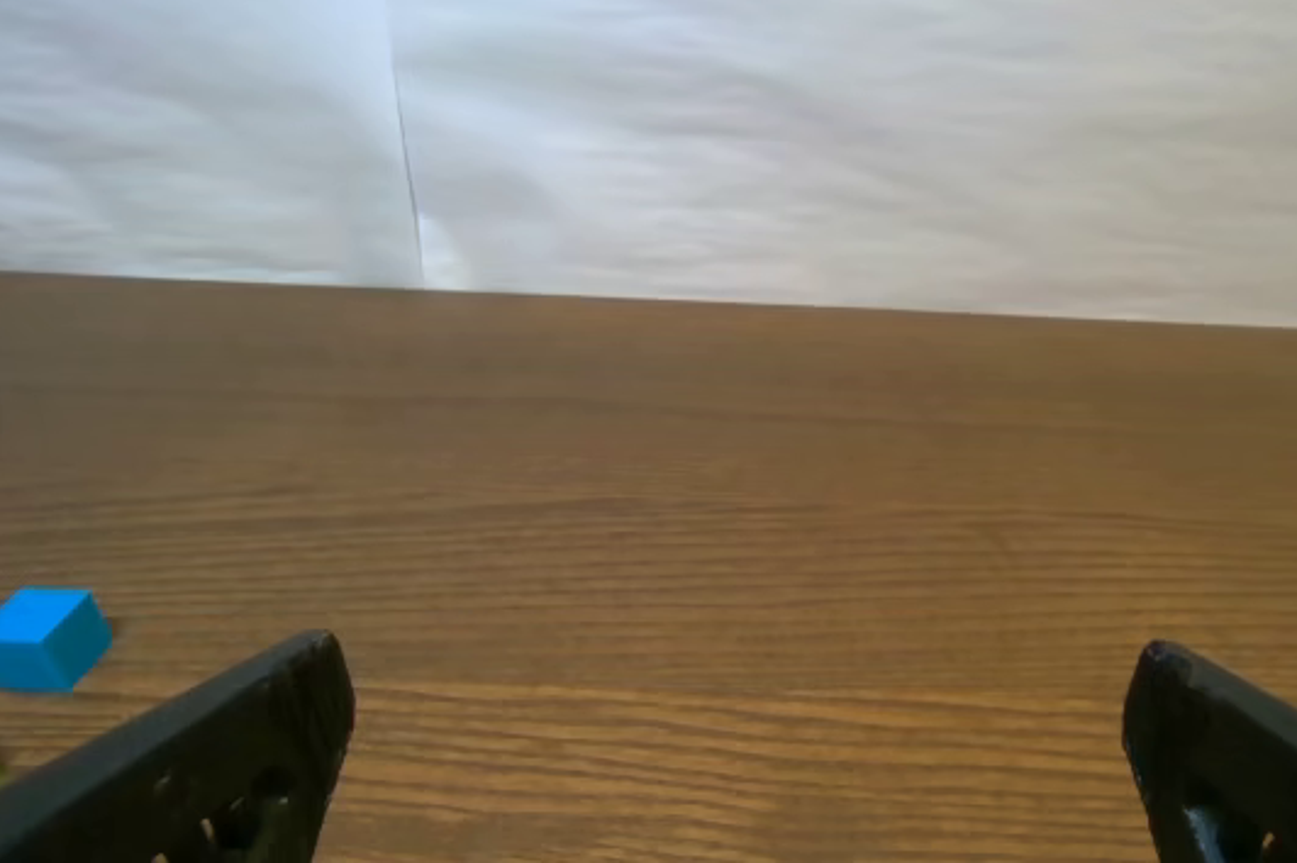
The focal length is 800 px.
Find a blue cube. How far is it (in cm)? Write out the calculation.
Pixel: (40, 642)
Opposite edges: (8, 599), (79, 680)
Size in pixels = sqrt((79 - 8)^2 + (680 - 599)^2) = 108 px
True size: about 4.0 cm
Distance = focal length * true size / size in pixels = 800 * 4.0 / 108 = 29.6 cm
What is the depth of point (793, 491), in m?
0.432
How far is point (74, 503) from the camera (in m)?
0.390
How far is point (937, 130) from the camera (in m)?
0.573
